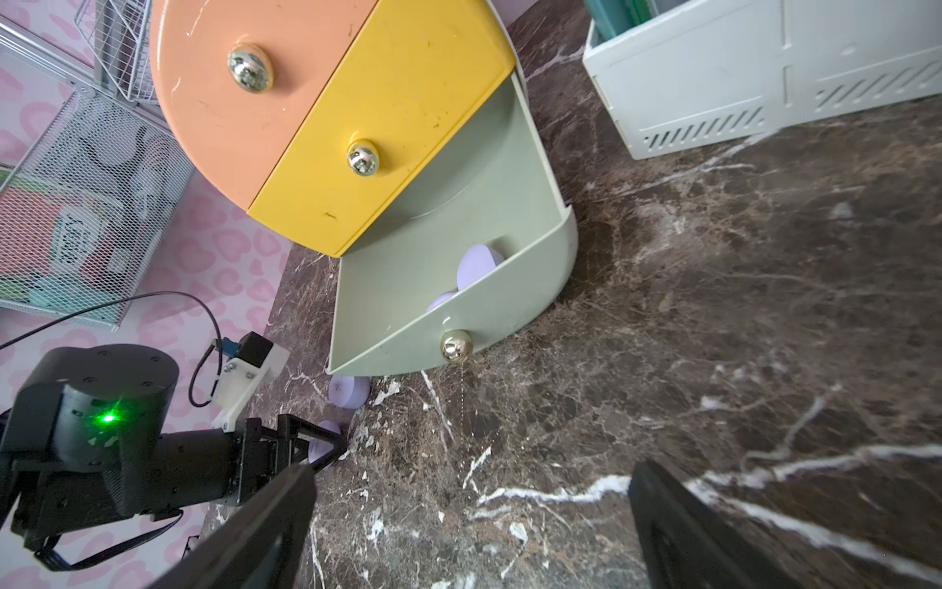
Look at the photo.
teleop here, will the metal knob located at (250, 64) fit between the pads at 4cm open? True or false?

true

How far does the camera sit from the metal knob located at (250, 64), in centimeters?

18.1cm

